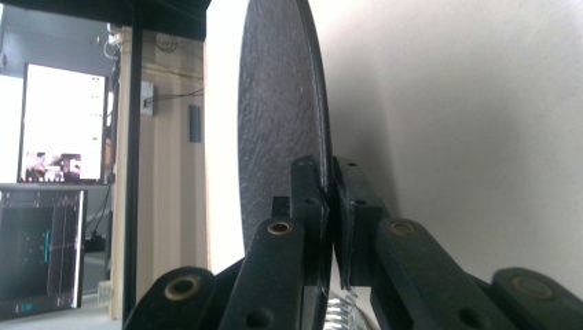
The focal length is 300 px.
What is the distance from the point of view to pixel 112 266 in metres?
1.305

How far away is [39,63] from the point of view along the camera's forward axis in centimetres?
155.3

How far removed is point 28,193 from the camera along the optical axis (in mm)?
1465

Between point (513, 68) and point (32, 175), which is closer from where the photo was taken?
point (513, 68)

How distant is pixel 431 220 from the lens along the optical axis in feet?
0.572

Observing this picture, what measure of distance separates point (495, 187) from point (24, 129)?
1965 millimetres

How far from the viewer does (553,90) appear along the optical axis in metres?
0.129

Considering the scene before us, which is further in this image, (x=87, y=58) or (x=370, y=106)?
(x=87, y=58)

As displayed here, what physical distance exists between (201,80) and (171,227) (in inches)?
32.75

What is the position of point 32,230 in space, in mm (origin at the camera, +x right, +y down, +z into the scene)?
(-1280, 321, 1458)

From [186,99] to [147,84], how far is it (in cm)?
20.2

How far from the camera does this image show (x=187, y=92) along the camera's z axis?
1.650 metres

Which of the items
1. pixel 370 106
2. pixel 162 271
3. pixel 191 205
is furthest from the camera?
pixel 191 205

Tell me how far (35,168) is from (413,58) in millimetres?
1872

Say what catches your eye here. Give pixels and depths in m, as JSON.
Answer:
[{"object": "plate", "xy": [279, 116], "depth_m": 0.167}]

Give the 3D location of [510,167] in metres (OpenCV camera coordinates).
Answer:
(0.104, 0.001, 0.141)

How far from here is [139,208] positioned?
4.637ft

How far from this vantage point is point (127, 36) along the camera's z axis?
1.506m
